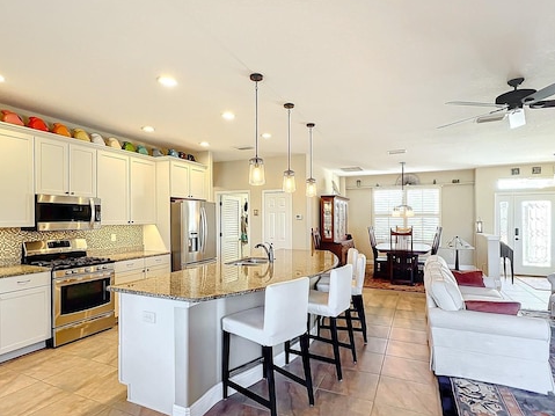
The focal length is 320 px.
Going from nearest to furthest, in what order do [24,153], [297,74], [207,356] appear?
[207,356], [297,74], [24,153]

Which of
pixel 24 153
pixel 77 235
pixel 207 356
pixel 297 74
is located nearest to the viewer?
pixel 207 356

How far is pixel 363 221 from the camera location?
380 inches

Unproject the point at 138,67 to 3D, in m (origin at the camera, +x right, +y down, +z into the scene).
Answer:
(-1.17, -1.17, 2.72)

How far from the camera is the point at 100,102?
11.5ft

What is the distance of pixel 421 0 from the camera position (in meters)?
1.89

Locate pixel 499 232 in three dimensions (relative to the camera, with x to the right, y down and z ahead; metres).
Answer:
(5.46, 0.61, 7.91)

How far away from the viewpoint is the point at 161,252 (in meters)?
5.04

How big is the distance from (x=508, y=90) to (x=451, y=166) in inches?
198

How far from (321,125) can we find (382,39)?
216 cm

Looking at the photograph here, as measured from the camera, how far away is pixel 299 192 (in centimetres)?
653

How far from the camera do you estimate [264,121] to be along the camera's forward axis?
424 cm

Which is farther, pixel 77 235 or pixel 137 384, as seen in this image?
pixel 77 235

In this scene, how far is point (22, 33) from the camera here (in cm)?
220

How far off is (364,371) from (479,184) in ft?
22.9

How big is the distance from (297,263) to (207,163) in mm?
3371

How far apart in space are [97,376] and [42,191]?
7.10 ft

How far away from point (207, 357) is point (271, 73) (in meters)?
2.38

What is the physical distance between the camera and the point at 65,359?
3.16 meters

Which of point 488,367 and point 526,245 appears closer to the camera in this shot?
point 488,367

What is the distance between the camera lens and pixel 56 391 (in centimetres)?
258

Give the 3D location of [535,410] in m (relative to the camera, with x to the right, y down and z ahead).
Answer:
(1.90, 1.49, 2.33)

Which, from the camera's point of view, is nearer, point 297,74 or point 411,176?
point 297,74
